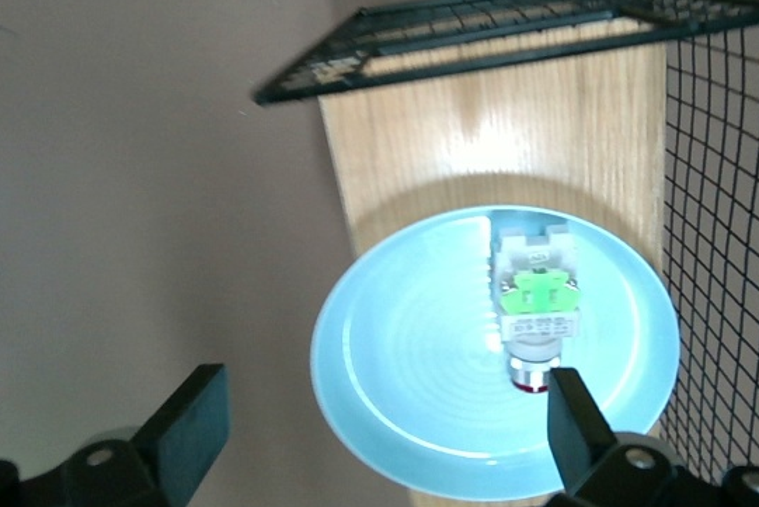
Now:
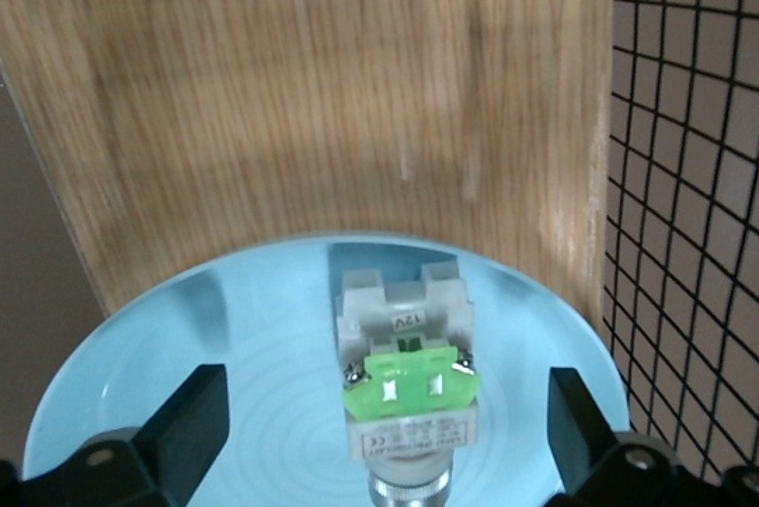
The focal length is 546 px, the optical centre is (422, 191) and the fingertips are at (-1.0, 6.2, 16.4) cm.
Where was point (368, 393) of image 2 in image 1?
[515, 297]
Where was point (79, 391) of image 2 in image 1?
[340, 303]
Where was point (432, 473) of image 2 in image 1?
[549, 354]
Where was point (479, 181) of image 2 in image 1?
[581, 177]
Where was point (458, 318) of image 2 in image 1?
[568, 257]
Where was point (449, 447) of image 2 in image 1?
[560, 336]
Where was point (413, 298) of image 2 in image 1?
[541, 243]
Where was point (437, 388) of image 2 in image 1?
[555, 298]
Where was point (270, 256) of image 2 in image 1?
[454, 218]
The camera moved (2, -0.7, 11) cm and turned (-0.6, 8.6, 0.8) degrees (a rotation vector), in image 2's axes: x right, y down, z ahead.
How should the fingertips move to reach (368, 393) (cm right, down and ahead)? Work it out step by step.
Match in image 1: (515, 297)
Lens distortion: small
With the camera's turn undone = (515, 297) rotated by (0.6, -8.6, -0.8) degrees = (433, 289)
Disparity in y = 289 - 393 = -104 px
Pixels from centre = 289 - 191 = 98 px
Depth = (focal length * move down - pixels from centre * move ahead) / disparity = (546 * (-0.7) - 98 * 11) / (-104) = (-382.2 - 1078) / (-104) = -1460.2 / (-104) = 14.0 cm
Right of the camera = (x - centre x) * depth / focal length = (368 - 422) * 14.0 / 546 = -1.4 cm
Down from the camera = (y - centre y) * depth / focal length = (393 - 191) * 14.0 / 546 = 5.2 cm
From the fingertips = (right, down, depth) - fingertips = (-1.4, 5.2, 14.0) - (-1.0, 6.2, 16.4) = (-0.4, -1.0, -2.4) cm
Between the fingers? maybe
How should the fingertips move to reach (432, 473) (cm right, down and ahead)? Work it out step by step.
Match in image 1: (549, 354)
Lens distortion: small
With the camera's turn undone = (549, 354) rotated by (0.6, -8.6, -0.8) degrees = (467, 343)
Disparity in y = 343 - 473 = -130 px
Pixels from centre = 343 - 191 = 152 px
Depth = (focal length * move down - pixels from centre * move ahead) / disparity = (546 * (-0.7) - 152 * 11) / (-130) = (-382.2 - 1672) / (-130) = -2054.2 / (-130) = 15.8 cm
Right of the camera = (x - centre x) * depth / focal length = (432 - 422) * 15.8 / 546 = 0.3 cm
Down from the camera = (y - centre y) * depth / focal length = (473 - 191) * 15.8 / 546 = 8.2 cm
From the fingertips = (right, down, depth) - fingertips = (0.3, 8.2, 15.8) - (-1.0, 6.2, 16.4) = (1.3, 2.0, -0.6) cm
Between the fingers? no
